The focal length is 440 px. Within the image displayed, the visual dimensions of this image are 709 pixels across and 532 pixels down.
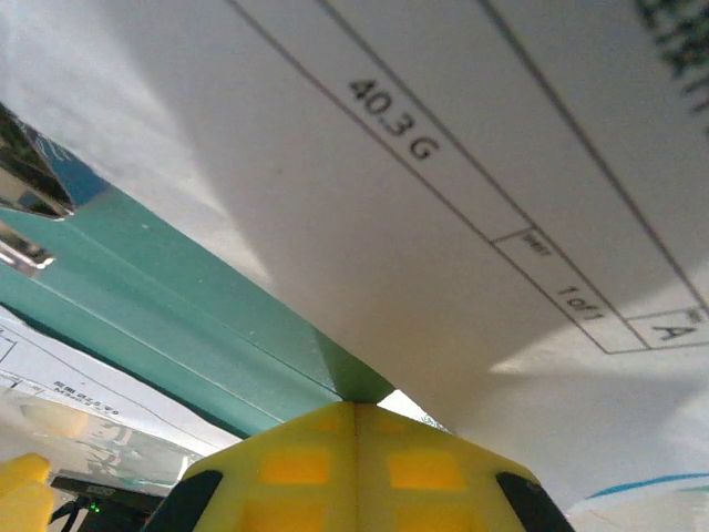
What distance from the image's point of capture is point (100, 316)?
8.8cm

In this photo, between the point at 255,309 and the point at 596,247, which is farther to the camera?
the point at 255,309

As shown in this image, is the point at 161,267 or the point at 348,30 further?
the point at 161,267

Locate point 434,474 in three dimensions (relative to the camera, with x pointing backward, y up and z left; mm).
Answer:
(-69, -33, -13)

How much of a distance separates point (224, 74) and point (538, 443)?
0.081 m

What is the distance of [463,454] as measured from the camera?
0.068m

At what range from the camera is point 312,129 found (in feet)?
0.140

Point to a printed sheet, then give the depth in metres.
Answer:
[443, 222], 0.047 metres

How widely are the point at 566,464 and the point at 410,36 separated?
0.086 meters

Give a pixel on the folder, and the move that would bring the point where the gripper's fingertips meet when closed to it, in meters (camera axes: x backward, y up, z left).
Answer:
(167, 300), offset (0.016, 0.027, 0.034)

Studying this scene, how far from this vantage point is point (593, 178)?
0.132 feet

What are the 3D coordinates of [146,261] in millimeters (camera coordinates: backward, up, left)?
(-70, 1, 33)

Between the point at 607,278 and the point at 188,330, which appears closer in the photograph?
the point at 607,278

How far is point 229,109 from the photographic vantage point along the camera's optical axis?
0.043 meters

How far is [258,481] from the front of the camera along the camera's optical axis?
6.2 cm

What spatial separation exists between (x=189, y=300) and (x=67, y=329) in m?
0.041

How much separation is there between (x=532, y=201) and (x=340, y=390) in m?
0.058

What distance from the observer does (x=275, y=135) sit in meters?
0.044

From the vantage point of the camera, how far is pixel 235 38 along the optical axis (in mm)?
37
